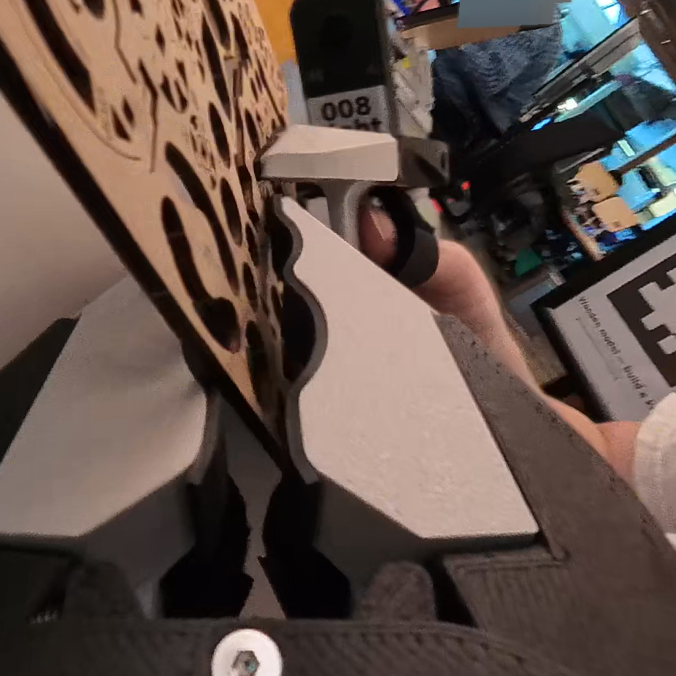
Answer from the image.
Pixel column 314, row 379 sits 3.4 inches from the camera.
From the look of it, pixel column 515, row 278 is 191.0 inches from the camera.
The camera is separated from pixel column 360, row 262 by 4.3 inches.
The distance from the camera to pixel column 313, row 9 minus the distance to pixel column 59, row 255 comes out to 2.1 inches.
The camera's distance to pixel column 451, row 330 comes out to 3.8 inches.
Pixel column 342, row 509 has a depth from the camera of 2.8 inches.
Going straight from pixel column 515, row 278 to pixel column 342, row 509 covers 196.8 inches.
